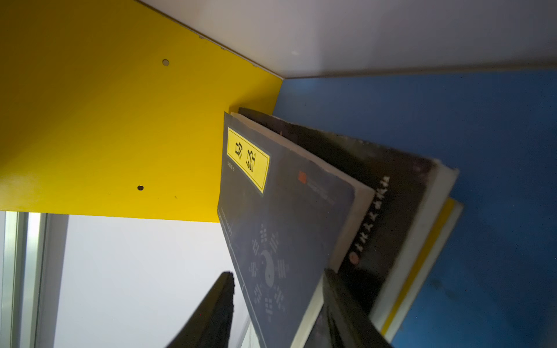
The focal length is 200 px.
<question>Estimate the distance from the camera to point (106, 286). [mm] Use a full sentence.</question>
<answer>The camera is separated from point (106, 286) by 334 millimetres.</answer>
<question>I need to know which of point (111, 260) and point (422, 217) is farther from the camera. Use a full sentence.</question>
<answer>From the camera's viewpoint, the farther of point (111, 260) and point (422, 217) is point (111, 260).</answer>
<question>what is distance of point (368, 324) to the camera
[mm] Use a full sentence.</question>
<answer>In camera coordinates, point (368, 324) has a depth of 61 millimetres.</answer>
<question>In this image, which is closer: point (116, 162) or point (334, 246)? Use a full sentence.</question>
<answer>Between point (116, 162) and point (334, 246), the one closer to the camera is point (334, 246).</answer>
